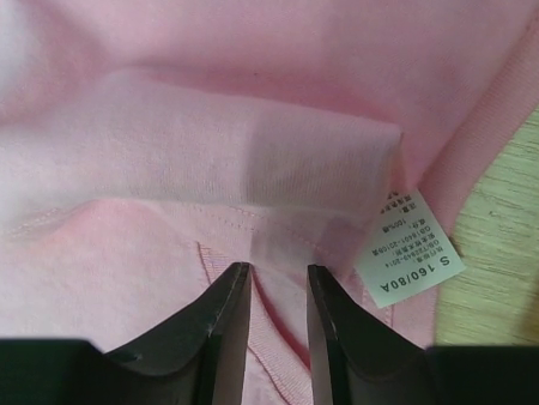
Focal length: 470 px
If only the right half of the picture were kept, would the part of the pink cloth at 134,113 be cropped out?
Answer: yes
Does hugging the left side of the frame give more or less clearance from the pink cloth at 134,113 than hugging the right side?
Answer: less
